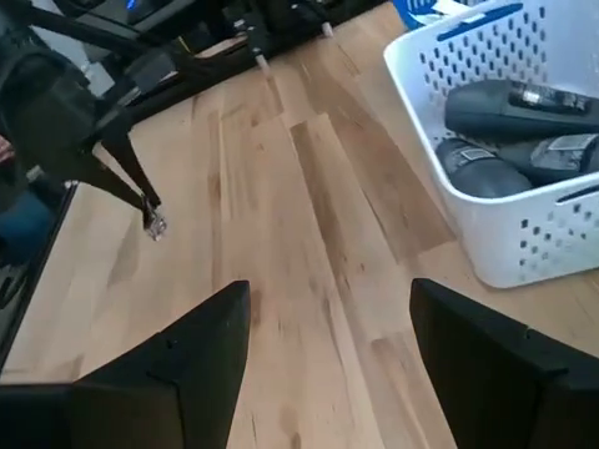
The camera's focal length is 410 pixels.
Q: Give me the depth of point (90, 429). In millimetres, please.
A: Close to 37 mm.
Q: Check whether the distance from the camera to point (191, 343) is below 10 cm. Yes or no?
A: Yes
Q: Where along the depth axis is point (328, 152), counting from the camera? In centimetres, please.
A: I'd say 39.4 cm.
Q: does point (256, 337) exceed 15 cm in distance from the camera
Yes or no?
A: Yes
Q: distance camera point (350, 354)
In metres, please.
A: I'd estimate 0.245 m.
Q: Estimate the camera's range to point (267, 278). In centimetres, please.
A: It's roughly 31.4 cm from the lens.
